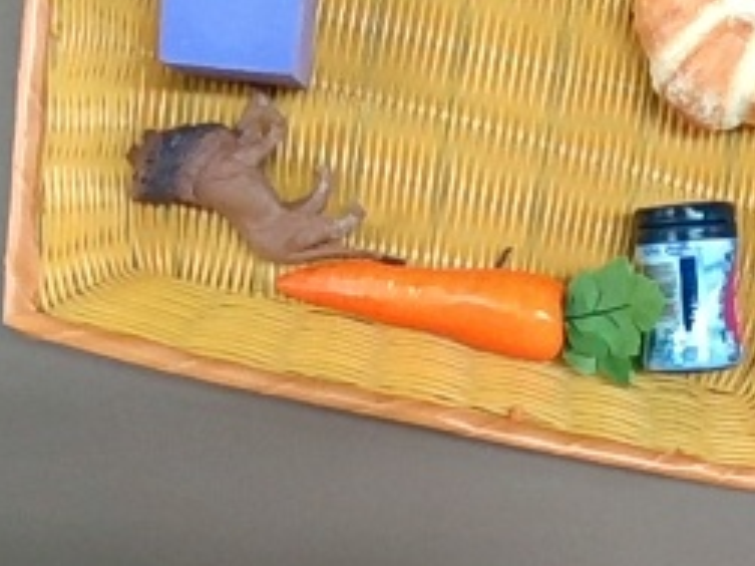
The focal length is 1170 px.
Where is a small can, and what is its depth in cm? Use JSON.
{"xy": [687, 242], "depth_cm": 54.1}
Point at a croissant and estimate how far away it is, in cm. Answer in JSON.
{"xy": [735, 61], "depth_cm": 52.5}
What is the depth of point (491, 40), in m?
0.57
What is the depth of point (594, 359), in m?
0.56
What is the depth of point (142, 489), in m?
0.60
